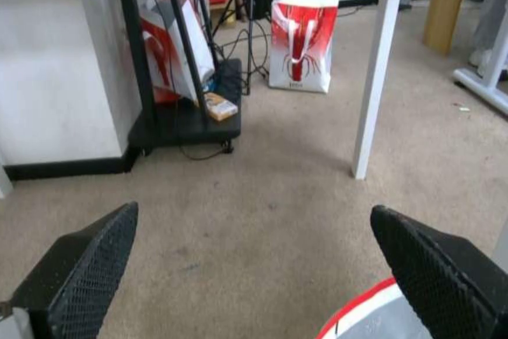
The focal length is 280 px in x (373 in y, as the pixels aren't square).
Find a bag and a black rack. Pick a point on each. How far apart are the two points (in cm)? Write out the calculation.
Bag: pixel (302, 20), depth: about 121.1 cm
Black rack: pixel (164, 123), depth: about 105.6 cm
Offset in the image plane: about 67.0 cm
Depth offset = 121.1 - 105.6 = 15.5 cm
Total distance = sqrt(offset in the image plane^2 + depth offset^2) = sqrt(67.0^2 + 15.5^2) = 68.8 cm
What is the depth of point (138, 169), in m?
1.005
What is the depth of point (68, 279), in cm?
7.5
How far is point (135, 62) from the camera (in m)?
0.935
